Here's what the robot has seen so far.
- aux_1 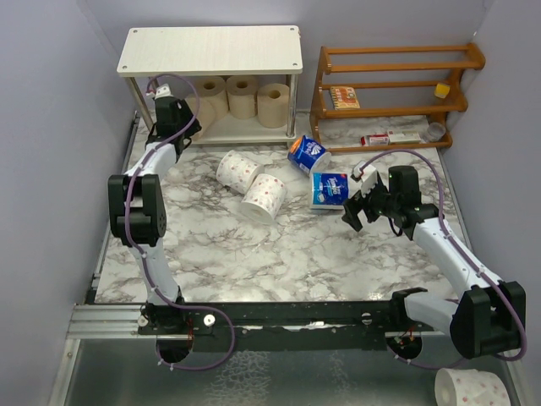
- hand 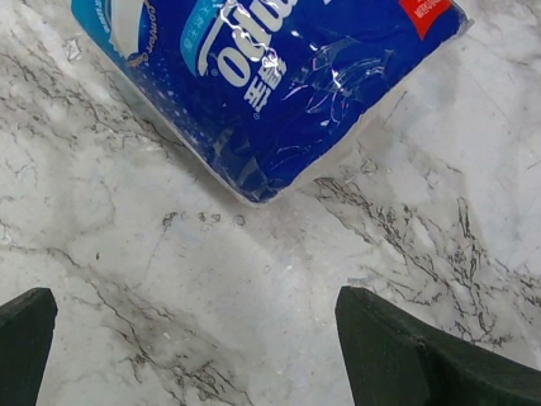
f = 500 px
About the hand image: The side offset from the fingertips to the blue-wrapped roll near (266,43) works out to two centimetres to the right.
